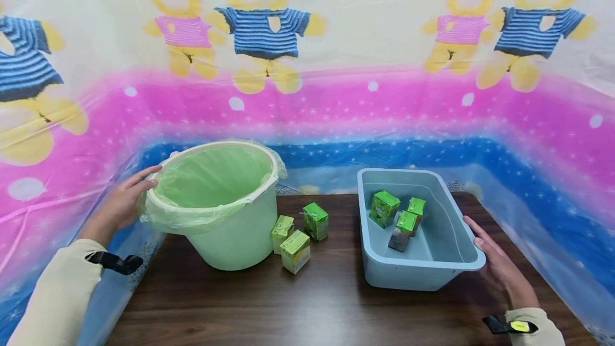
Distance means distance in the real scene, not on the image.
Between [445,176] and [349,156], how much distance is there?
35.2 centimetres

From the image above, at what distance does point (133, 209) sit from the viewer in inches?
17.46

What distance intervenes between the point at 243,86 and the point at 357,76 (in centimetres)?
29.0

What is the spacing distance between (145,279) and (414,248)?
2.309ft

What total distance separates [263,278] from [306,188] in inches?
13.70

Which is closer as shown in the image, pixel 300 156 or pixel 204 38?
pixel 204 38

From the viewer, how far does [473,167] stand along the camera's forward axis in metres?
0.826

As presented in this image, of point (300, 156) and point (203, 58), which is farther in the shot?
point (300, 156)

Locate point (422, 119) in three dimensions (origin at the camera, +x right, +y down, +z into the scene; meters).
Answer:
(0.326, -0.181, 0.706)

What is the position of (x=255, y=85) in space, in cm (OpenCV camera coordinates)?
(-13.9, -24.6, 59.8)

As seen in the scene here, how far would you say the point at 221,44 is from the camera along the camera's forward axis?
0.538 m

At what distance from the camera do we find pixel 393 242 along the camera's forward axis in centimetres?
64.8

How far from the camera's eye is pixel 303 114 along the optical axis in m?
0.664

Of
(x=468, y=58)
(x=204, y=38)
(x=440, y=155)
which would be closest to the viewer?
(x=204, y=38)

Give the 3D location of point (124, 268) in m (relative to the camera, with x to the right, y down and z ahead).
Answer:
(-0.295, 0.164, 0.379)

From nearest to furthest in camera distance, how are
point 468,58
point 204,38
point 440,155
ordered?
point 204,38 < point 468,58 < point 440,155

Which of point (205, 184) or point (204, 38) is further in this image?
point (205, 184)

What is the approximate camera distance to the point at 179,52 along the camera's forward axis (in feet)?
1.805

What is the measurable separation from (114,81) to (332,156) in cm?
58.4

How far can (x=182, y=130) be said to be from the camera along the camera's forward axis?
68.7 centimetres

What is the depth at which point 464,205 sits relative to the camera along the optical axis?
2.776 feet

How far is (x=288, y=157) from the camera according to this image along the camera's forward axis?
754 millimetres

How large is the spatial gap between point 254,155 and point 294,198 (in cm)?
29.1
